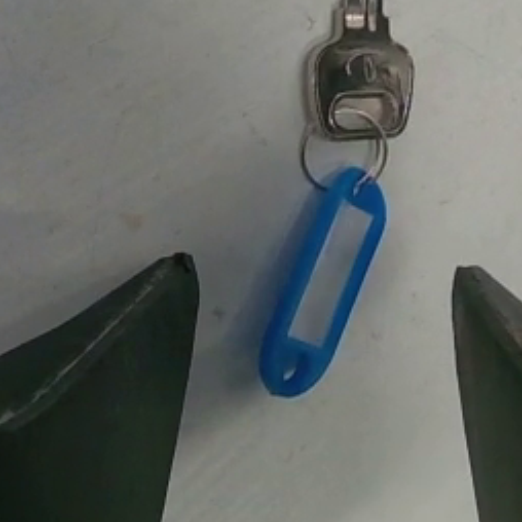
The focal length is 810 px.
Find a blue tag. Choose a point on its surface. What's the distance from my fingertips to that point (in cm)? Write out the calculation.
Where the fingertips would meet: at (318, 279), depth ≈ 14.9 cm
Blue tag: at (342, 239), depth ≈ 16.9 cm
Forward = object depth - fingertip depth = 16.9 - 14.9 = 2.0 cm
Right of the fingertips ≈ 0.4 cm
Down from the fingertips ≈ -0.6 cm
Straight-line distance = sqrt(forward^2 + right^2 + down^2) = sqrt(2.0^2 + 0.4^2 + (-0.6)^2) = 2.1 cm
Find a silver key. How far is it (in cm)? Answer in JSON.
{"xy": [360, 72], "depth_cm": 16.1}
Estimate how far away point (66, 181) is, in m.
0.136
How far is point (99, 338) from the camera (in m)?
0.105
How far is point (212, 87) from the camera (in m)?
0.147
